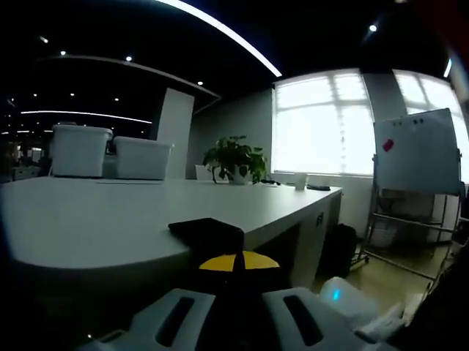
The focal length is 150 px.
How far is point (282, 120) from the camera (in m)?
2.703
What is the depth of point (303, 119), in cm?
241.0
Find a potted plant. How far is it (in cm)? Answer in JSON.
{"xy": [237, 160], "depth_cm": 98.2}
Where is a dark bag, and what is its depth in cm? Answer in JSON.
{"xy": [341, 239], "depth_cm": 103.7}
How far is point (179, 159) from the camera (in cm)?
331.0
